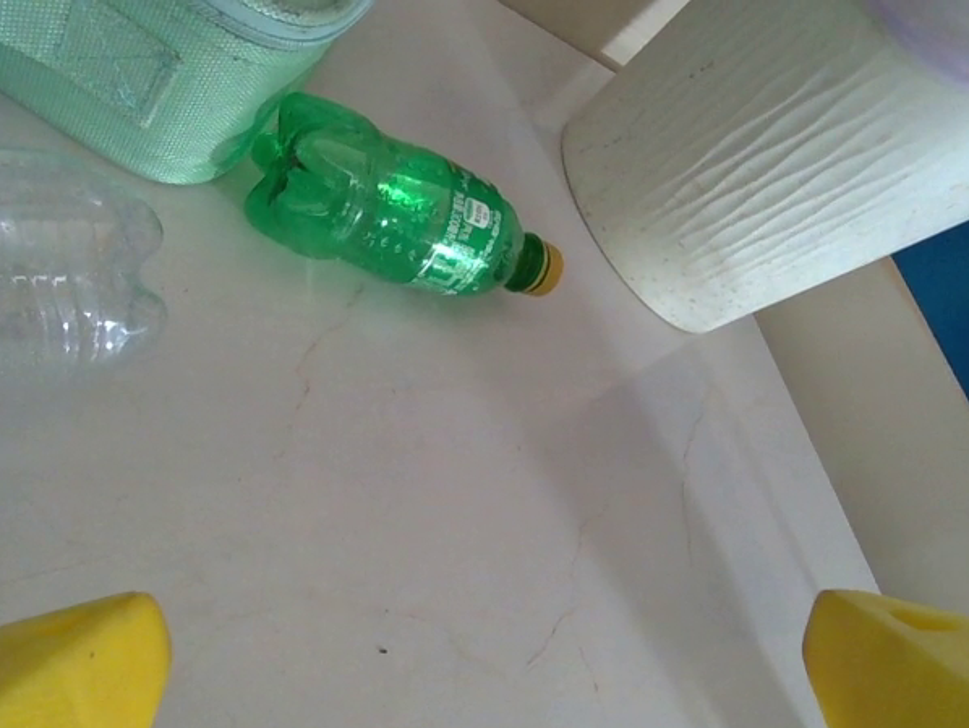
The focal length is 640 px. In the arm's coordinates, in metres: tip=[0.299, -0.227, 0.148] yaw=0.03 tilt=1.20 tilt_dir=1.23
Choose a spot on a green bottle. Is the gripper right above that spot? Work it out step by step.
Green bottle: at (355, 195)
Going straight down, the gripper lands at: (163, 718)
Offset right in the image ≈ 0.007 m
Offset up in the image ≈ 0.176 m
Image right, in the arm's axes = (cos(yaw), sin(yaw)) = (cos(0.03), sin(0.03)) = (1.000, 0.030)
Image up, in the arm's axes = (-sin(yaw), cos(yaw)) = (-0.030, 1.000)
Move = offset right · image right + offset up · image up = 0.007 · (1.000, 0.030) + 0.176 · (-0.030, 1.000) = (0.002, 0.176) m
Goal = tip + move = (0.299, -0.227) + (0.002, 0.176) = (0.301, -0.051) m
Length of the move = √(0.002² + 0.176²) = 0.176 m
Lined up (within 0.02 m)? 0.176 ≥ 0.02, so no
